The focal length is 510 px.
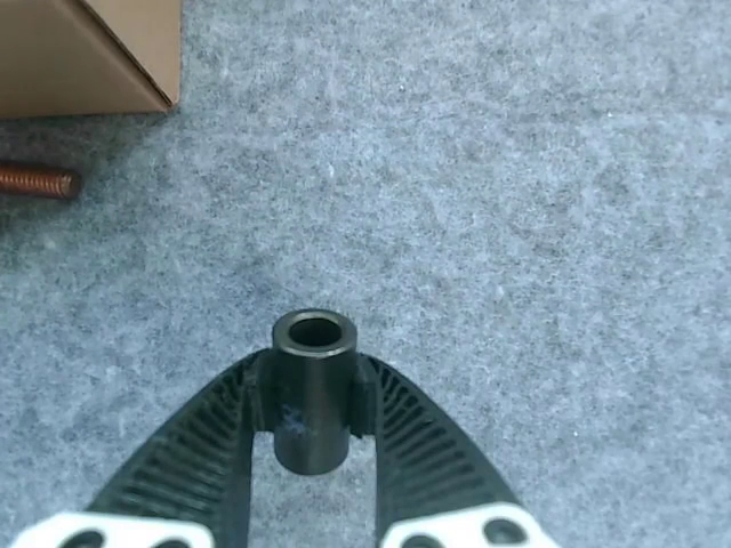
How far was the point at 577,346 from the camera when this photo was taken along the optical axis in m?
0.152

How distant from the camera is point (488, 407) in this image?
0.151 meters

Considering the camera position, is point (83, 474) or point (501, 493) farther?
point (83, 474)

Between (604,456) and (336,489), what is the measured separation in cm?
7.7

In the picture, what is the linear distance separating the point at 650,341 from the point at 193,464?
0.129 metres

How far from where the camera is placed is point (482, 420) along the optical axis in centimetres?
15.0

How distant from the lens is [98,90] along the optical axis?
147mm

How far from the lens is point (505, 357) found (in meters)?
0.152

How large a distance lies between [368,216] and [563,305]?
64 millimetres

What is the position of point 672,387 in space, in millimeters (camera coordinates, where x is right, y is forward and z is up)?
(86, 149, -33)

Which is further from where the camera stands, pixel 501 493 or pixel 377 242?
pixel 377 242

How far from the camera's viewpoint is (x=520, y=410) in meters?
0.150

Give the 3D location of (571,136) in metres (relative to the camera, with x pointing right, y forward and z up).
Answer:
(0.061, 0.159, 0.043)

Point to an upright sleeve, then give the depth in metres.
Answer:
[310,411], 0.110 metres

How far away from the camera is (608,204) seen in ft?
0.513

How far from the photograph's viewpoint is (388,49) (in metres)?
0.164

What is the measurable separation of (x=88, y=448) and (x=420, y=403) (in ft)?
0.358
